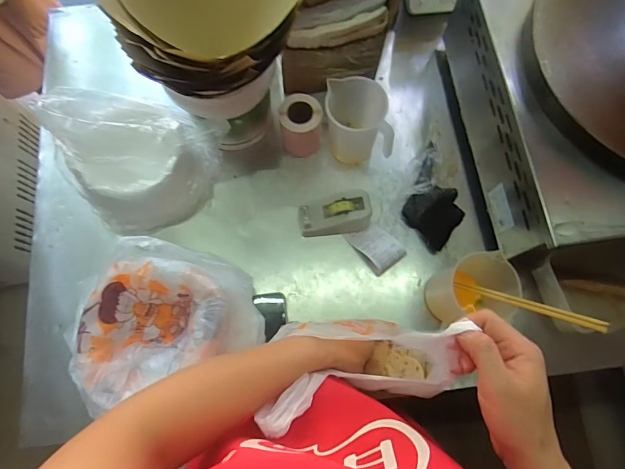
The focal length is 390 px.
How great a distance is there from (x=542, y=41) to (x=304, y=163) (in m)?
0.380

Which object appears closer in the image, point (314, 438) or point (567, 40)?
point (314, 438)

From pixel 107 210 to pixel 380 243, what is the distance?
442mm

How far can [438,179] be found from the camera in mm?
641

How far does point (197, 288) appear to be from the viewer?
0.512 metres

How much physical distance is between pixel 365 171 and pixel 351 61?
0.593ft

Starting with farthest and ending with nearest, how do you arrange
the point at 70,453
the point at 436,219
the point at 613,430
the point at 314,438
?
the point at 613,430, the point at 436,219, the point at 314,438, the point at 70,453

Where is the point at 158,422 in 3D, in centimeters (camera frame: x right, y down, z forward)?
(-11.8, 14.4, 29.8)

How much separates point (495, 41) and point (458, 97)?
0.151 m

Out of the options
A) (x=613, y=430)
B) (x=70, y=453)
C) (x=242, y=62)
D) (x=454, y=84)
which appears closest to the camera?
(x=70, y=453)

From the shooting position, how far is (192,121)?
0.600 metres

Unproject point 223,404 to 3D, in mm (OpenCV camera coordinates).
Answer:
(-79, 149, 341)

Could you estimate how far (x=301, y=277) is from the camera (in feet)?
2.089

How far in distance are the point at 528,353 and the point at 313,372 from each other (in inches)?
7.90

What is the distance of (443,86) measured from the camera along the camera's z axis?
731 millimetres

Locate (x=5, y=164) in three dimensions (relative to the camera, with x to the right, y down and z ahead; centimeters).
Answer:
(-92.6, -21.0, 117.2)

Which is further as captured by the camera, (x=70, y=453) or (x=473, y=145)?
(x=473, y=145)

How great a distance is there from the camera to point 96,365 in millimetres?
494

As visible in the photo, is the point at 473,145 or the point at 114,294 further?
the point at 473,145

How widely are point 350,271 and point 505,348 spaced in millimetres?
347

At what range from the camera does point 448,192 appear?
1.988 feet

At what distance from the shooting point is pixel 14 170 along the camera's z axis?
120.0 cm

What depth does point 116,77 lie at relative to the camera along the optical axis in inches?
34.70
